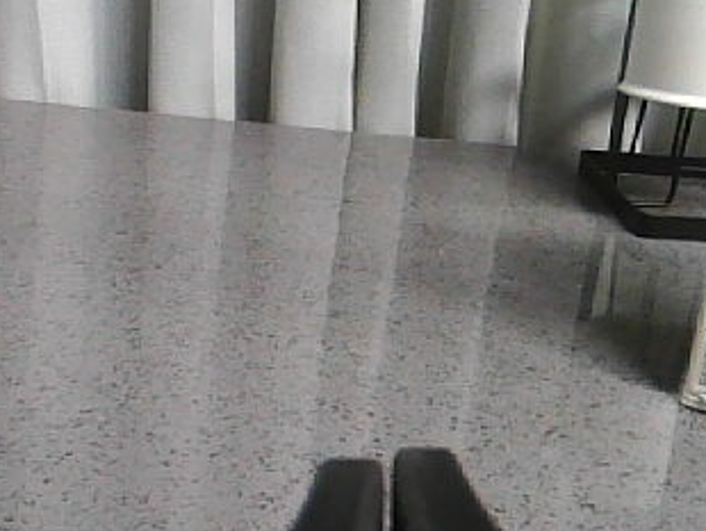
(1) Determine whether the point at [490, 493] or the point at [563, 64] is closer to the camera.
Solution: point at [490, 493]
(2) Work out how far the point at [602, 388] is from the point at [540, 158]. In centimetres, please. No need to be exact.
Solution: 35
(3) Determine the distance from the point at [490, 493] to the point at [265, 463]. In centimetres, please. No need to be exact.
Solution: 7
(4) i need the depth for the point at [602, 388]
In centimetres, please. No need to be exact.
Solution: 43
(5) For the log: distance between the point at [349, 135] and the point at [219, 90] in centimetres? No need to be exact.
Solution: 9
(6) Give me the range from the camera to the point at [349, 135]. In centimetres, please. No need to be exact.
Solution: 77
